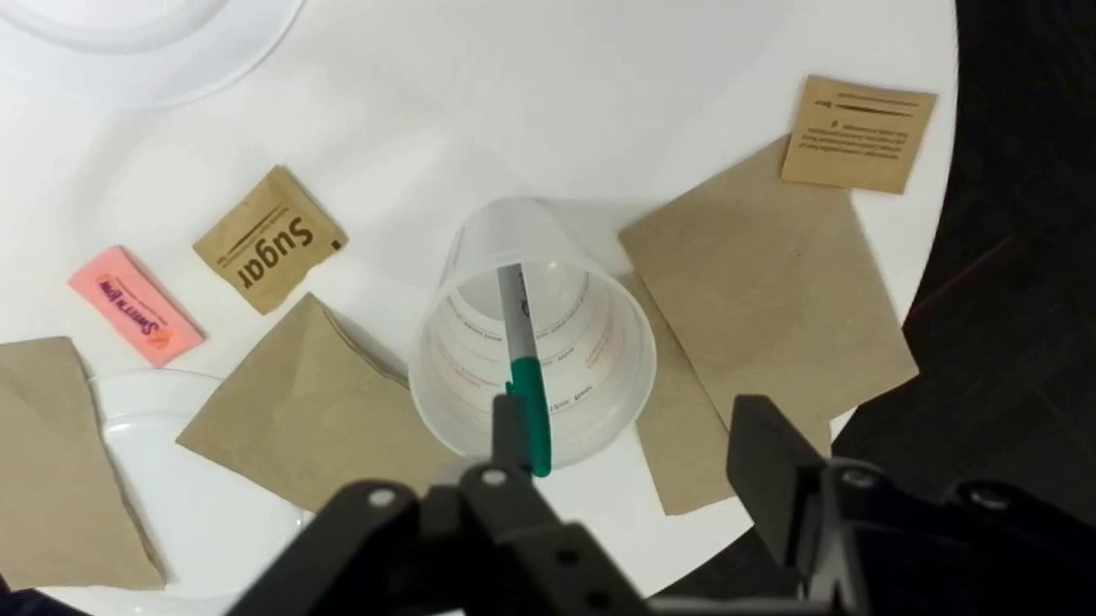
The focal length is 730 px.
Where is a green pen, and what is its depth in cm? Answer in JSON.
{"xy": [527, 376], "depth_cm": 30.5}
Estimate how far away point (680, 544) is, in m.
0.473
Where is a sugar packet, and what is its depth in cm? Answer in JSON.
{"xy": [271, 237], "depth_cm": 35.2}
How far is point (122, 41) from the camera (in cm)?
31.0
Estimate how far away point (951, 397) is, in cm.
134.4
